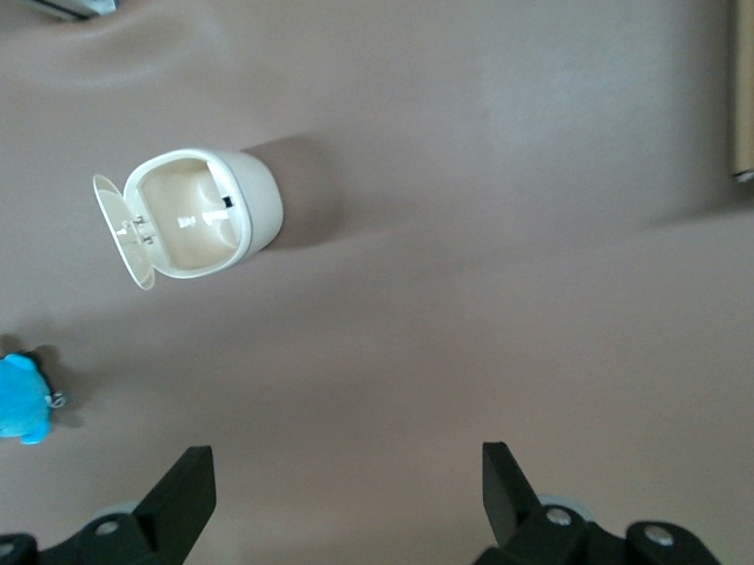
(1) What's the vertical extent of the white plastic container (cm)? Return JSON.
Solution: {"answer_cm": 17.0}
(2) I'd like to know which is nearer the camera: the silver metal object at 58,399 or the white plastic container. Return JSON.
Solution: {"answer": "white plastic container"}
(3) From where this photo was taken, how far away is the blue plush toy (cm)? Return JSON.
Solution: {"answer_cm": 68.9}
